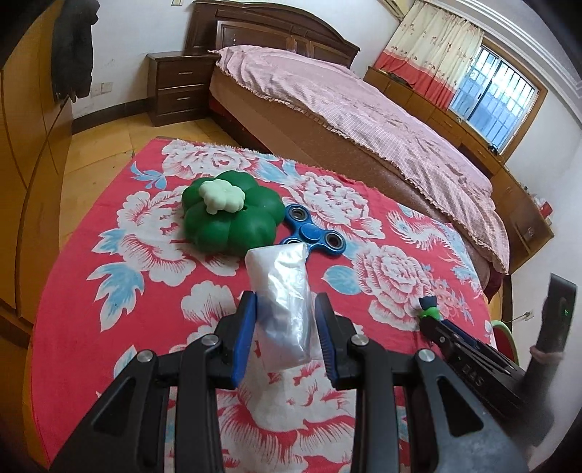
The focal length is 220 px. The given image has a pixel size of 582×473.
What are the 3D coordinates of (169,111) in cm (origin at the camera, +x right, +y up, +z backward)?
(-80.6, 87.4, -117.4)

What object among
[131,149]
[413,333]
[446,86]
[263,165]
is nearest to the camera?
[413,333]

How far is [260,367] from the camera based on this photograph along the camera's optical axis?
0.444 feet

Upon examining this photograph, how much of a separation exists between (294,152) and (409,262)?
831mm

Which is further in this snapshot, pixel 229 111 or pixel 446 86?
pixel 446 86

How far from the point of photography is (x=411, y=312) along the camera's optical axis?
20.3cm

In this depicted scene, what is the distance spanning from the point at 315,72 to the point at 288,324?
5.806 ft

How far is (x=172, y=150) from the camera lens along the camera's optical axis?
24.7 cm

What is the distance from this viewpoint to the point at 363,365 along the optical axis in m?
0.066

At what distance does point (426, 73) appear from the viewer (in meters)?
1.969

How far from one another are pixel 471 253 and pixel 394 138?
0.521 metres

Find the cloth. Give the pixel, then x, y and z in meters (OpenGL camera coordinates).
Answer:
(109, 291), at (-0.137, -0.039, -0.128)

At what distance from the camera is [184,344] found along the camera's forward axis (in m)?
0.129

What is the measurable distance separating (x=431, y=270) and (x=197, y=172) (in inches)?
12.67

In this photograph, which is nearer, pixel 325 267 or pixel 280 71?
pixel 325 267

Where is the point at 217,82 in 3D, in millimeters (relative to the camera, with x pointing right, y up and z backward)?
(-458, 1020, -1127)

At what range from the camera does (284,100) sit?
2.873 ft

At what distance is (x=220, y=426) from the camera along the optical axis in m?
0.101
